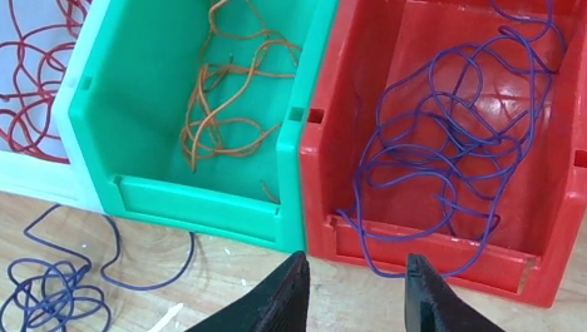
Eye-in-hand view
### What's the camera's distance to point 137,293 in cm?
33.2

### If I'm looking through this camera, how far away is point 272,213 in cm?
26.9

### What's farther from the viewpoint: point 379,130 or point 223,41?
point 223,41

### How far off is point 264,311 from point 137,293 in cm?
25.1

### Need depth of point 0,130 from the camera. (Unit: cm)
37.9

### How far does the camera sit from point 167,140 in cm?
34.1

